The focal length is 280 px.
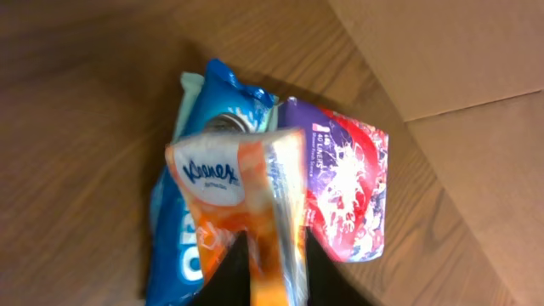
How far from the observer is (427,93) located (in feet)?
1.184

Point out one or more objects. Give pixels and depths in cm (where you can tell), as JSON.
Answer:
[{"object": "Kleenex pack", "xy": [242, 184]}, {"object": "Oreo packet", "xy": [174, 229], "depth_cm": 19.4}]

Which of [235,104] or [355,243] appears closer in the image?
[235,104]

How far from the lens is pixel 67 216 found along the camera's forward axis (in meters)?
0.193

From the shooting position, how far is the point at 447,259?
39.8cm

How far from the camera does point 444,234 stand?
0.404 meters

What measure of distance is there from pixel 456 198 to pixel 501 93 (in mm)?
183

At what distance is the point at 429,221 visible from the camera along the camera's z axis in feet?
1.280

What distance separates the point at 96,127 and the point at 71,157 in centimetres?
2.7

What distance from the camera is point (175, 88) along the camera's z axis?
244 millimetres

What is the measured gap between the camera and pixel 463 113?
34.7 cm

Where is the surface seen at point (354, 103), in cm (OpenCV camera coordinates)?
(10.9, -6.2, 35.1)

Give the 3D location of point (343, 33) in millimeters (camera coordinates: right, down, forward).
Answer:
(98, -155, 361)

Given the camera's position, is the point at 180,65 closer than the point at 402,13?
Yes

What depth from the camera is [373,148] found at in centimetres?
26.0

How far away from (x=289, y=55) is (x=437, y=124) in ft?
0.757

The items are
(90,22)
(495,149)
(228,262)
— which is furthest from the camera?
(495,149)

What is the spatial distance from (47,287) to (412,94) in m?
0.432
